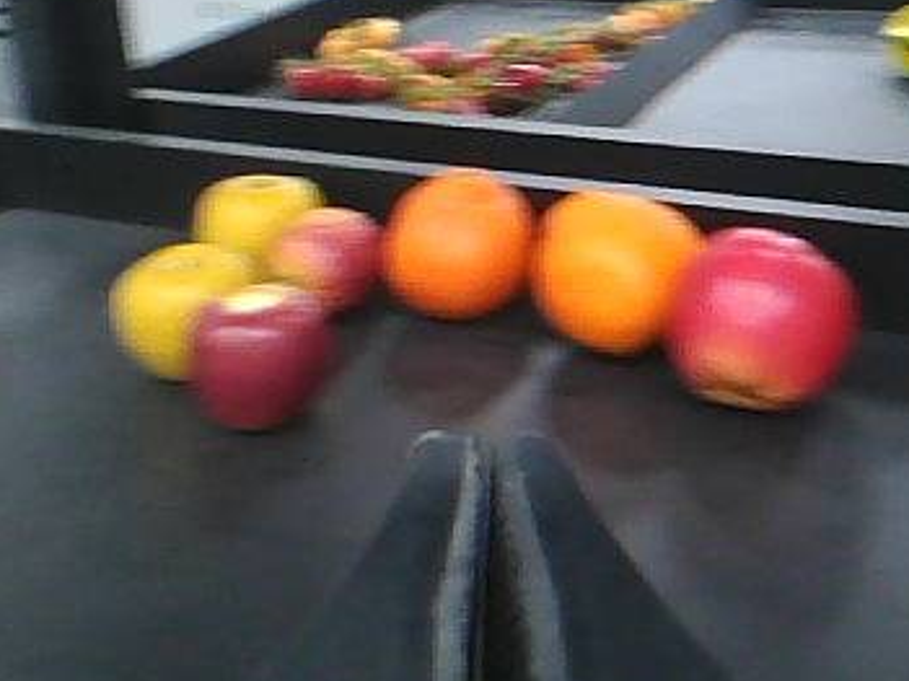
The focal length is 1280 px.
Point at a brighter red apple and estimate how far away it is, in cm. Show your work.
Pixel: (262, 343)
Edges: (261, 286), (261, 428)
Apparent size = 428 - 286 = 142 px
Actual size: about 7.8 cm
Depth = focal length * actual size / apparent size = 1280 * 7.8 / 142 = 70.3 cm
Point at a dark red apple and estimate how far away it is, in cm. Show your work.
Pixel: (762, 327)
Edges: (735, 405), (792, 236)
Apparent size = sqrt((792 - 735)^2 + (405 - 236)^2) = 178 px
Actual size: about 9.3 cm
Depth = focal length * actual size / apparent size = 1280 * 9.3 / 178 = 66.9 cm
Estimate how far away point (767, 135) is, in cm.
101.1
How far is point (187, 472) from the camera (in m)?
0.666
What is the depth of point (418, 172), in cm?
82.7
